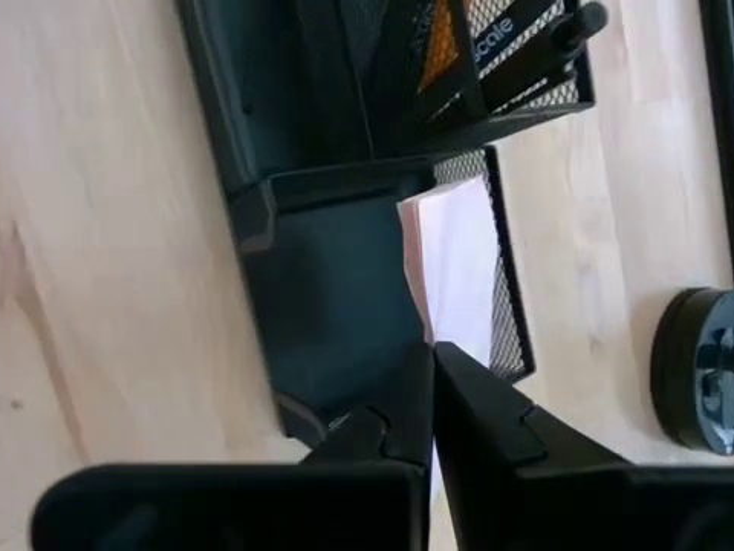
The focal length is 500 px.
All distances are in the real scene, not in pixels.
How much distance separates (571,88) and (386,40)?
0.07 metres

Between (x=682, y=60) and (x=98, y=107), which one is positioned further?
(x=682, y=60)

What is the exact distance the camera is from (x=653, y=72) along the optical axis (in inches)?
14.13

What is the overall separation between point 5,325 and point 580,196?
30.6 cm

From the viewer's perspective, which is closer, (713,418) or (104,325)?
(104,325)

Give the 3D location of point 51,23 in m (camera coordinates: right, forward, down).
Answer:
(-0.108, 0.171, -0.086)

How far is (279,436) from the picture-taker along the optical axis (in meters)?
0.21

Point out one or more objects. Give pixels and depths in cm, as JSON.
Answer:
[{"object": "organizer", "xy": [309, 291], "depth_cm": 21.4}]

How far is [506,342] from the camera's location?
0.22 m

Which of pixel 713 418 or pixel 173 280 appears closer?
pixel 173 280

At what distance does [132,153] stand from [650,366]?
0.36m

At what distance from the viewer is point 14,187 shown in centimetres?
16.6

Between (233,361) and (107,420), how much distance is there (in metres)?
0.05

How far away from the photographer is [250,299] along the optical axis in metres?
0.20

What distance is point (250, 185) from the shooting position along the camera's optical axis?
0.560 feet

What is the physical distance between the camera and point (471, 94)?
144 millimetres

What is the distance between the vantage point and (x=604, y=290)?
328 millimetres

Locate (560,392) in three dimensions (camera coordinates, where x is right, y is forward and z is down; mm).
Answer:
(120, 304, 73)
